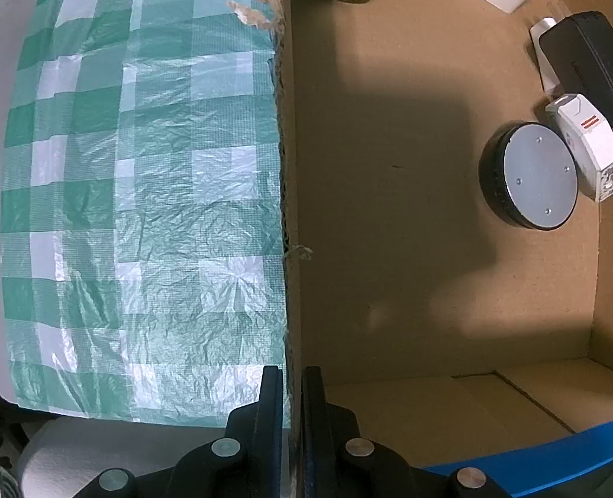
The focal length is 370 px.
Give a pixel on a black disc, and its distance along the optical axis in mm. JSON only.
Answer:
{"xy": [529, 177], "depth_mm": 166}

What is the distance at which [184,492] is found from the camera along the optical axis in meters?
0.058

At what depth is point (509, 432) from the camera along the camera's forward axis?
134mm

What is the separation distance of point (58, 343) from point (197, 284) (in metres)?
0.108

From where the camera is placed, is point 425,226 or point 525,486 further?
point 425,226

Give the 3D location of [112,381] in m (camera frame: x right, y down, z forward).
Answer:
(-0.121, 0.080, 0.191)

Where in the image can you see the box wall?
(287, 150)

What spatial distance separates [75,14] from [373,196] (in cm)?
24.1

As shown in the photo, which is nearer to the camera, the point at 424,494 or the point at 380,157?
the point at 424,494

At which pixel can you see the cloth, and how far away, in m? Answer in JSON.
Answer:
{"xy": [142, 180], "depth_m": 0.187}

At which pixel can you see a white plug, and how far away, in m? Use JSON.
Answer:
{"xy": [586, 147], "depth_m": 0.144}

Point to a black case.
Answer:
[591, 67]

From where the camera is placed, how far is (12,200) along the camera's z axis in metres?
0.183

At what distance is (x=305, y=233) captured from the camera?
0.191m

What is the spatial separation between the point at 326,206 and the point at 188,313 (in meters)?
0.096

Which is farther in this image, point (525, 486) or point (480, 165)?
point (480, 165)

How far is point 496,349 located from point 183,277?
19.5 centimetres

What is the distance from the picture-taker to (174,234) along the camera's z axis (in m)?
0.190

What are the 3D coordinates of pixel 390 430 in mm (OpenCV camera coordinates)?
(39, 82, 146)

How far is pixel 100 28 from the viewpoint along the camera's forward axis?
17.9 cm

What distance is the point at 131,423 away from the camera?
194 millimetres

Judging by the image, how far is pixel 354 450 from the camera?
0.245ft
